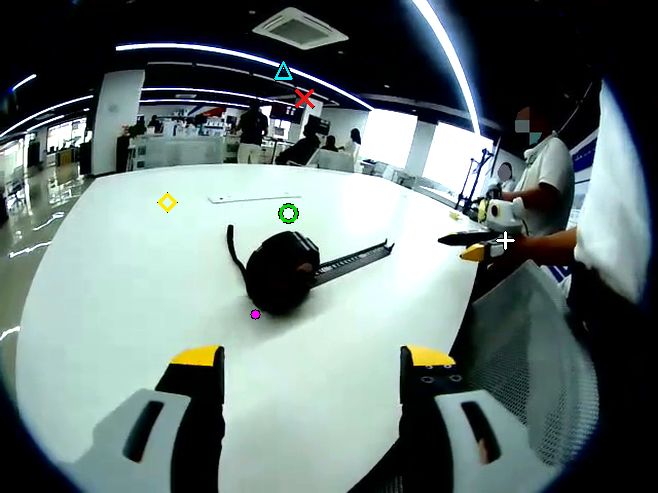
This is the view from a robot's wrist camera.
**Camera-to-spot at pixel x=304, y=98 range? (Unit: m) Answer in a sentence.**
Seen from the camera, the spot at pixel x=304, y=98 lies at a depth of 6.068 metres.

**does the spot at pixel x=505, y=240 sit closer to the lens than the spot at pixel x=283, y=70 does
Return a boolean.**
true

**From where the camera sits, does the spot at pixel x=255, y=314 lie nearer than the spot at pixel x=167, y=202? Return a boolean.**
true

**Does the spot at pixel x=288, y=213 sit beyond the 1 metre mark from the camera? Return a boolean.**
false

